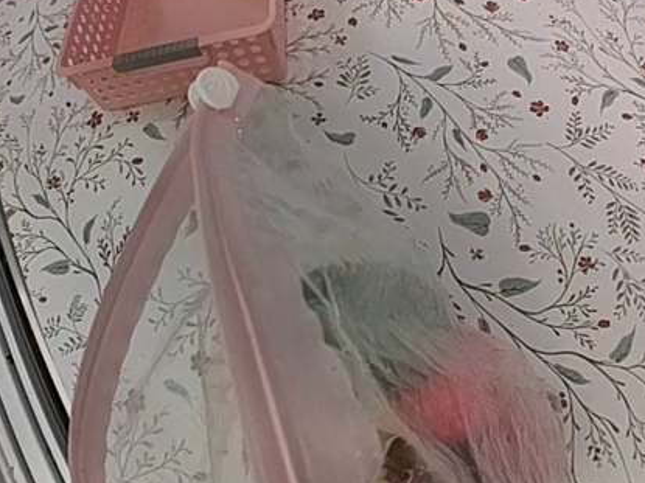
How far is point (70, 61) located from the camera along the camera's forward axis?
1.443 ft

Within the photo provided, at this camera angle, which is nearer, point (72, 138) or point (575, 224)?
point (575, 224)

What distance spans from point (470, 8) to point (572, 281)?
0.923 feet

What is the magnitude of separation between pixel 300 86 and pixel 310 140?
6.1cm

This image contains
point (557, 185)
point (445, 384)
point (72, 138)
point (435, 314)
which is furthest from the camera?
point (72, 138)

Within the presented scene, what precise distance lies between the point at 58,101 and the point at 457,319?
18.16 inches

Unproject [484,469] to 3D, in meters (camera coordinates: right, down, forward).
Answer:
(0.108, 0.151, 0.318)

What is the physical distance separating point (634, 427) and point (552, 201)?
18.5cm

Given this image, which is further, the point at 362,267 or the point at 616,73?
the point at 616,73

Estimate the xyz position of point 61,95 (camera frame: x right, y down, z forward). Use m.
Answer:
(-0.286, -0.160, 0.518)

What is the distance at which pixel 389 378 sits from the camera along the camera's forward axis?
0.327 meters

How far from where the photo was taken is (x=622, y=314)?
13.87 inches

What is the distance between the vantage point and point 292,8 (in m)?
0.506

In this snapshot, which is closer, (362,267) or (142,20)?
(362,267)

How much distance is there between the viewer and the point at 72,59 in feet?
1.443

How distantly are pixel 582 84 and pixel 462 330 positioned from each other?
25.0 centimetres

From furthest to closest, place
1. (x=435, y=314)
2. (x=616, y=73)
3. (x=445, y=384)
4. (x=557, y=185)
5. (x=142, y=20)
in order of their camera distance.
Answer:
(x=142, y=20) → (x=616, y=73) → (x=557, y=185) → (x=435, y=314) → (x=445, y=384)

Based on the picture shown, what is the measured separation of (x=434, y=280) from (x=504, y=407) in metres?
0.107

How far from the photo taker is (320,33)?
0.488m

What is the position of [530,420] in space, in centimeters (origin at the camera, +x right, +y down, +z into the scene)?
(14.4, 12.3, 33.3)

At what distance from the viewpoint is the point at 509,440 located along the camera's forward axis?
327mm

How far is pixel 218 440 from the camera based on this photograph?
0.363 metres

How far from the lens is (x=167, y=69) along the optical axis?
42.8 cm
